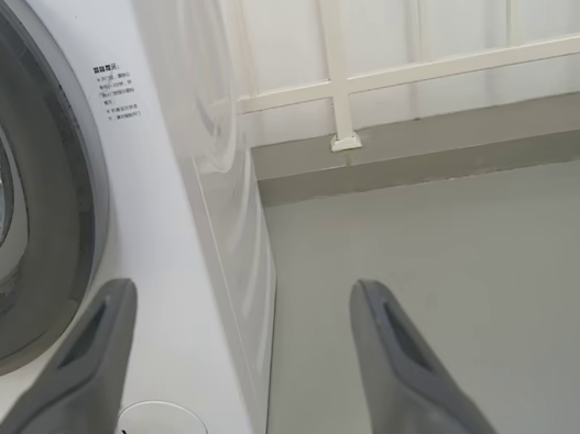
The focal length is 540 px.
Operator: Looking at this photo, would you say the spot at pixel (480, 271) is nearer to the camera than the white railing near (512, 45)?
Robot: Yes.
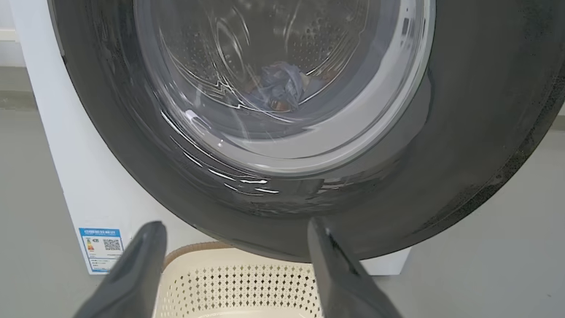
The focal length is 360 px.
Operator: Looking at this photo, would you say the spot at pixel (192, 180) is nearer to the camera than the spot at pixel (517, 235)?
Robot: Yes.
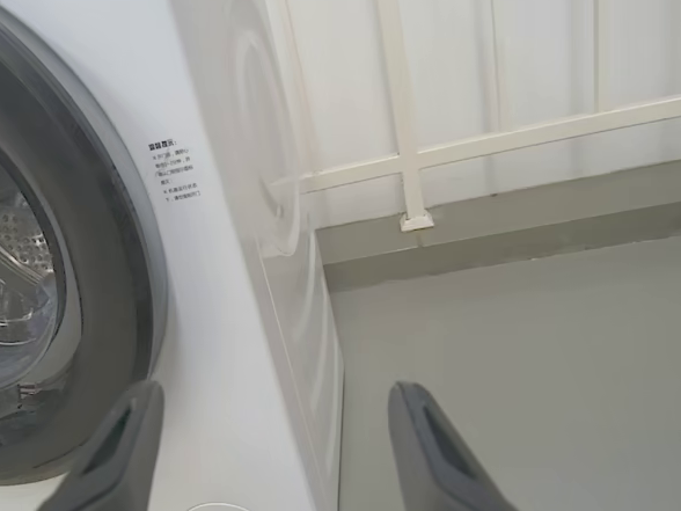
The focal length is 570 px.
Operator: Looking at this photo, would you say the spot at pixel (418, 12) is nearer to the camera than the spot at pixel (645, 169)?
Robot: Yes.
